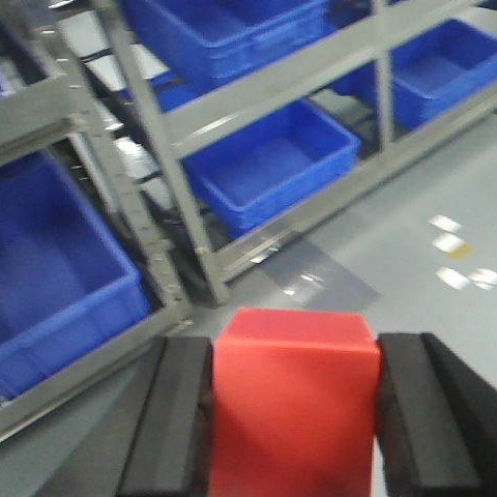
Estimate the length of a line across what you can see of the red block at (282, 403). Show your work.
Physical size: about 3.5 cm
Edges: (213, 401), (376, 406)
Size in pixels = sqrt((376 - 213)^2 + (406 - 401)^2) = 163 px
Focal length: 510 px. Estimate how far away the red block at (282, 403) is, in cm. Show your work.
Distance = focal length * physical size / size in pixels = 510 * 3.5 / 163 = 11.0 cm
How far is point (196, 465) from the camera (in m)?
0.089
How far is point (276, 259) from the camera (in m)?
1.487
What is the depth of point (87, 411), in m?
1.227
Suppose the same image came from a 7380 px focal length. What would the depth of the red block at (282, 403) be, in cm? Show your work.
Distance = focal length * physical size / size in pixels = 7380 * 3.5 / 163 = 158.5 cm
